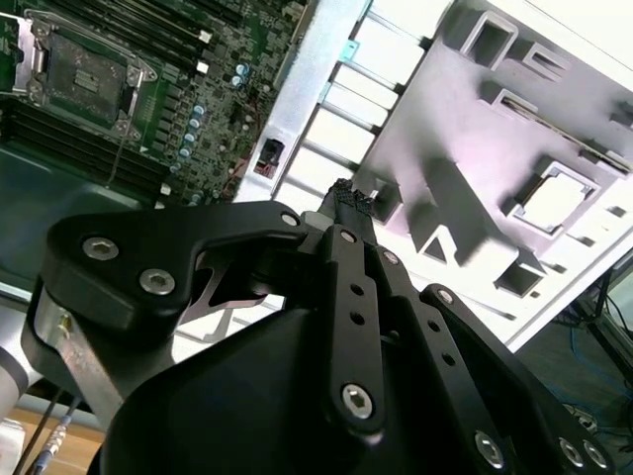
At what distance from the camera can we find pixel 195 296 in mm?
95

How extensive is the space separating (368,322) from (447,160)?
306 mm

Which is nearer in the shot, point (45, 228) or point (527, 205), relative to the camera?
point (45, 228)

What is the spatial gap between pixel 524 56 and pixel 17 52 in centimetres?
39.1

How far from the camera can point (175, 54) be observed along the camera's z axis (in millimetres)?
305

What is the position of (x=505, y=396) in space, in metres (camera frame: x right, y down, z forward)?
(0.045, 0.038, 0.092)

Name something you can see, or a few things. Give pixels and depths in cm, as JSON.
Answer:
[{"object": "cpu", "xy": [555, 199], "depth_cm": 35.7}]

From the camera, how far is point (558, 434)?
0.079 metres

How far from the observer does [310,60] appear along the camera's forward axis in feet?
0.546

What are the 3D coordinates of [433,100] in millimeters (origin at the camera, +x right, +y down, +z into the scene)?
(101, -115, 332)

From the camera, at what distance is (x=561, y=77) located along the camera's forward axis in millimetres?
312

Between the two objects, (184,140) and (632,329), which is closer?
(184,140)

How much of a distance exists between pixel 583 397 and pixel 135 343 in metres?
2.265

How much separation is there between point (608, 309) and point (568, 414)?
1.366 metres

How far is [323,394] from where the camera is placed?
0.062 metres

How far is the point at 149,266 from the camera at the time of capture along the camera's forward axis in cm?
7.5

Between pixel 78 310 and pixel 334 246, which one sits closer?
pixel 78 310

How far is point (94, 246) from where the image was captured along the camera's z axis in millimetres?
74
